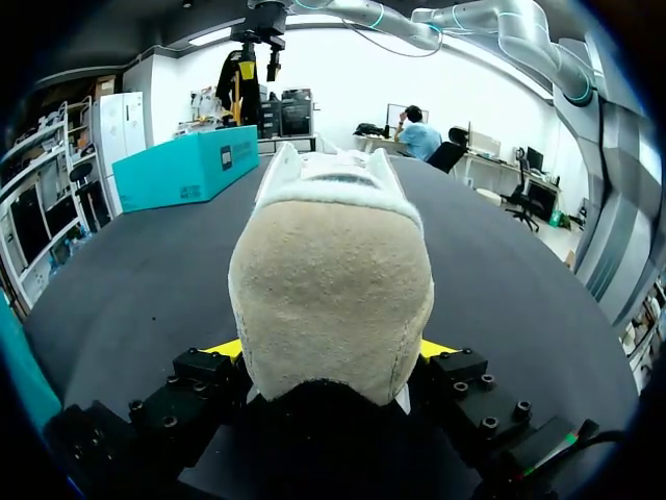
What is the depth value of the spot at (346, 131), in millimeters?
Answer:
2670
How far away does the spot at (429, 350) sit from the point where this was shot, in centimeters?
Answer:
8.1
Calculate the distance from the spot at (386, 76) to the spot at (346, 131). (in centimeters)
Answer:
104.8
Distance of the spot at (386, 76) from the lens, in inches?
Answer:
86.7
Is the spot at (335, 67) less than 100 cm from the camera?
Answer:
No
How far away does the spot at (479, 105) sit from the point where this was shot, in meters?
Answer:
2.297
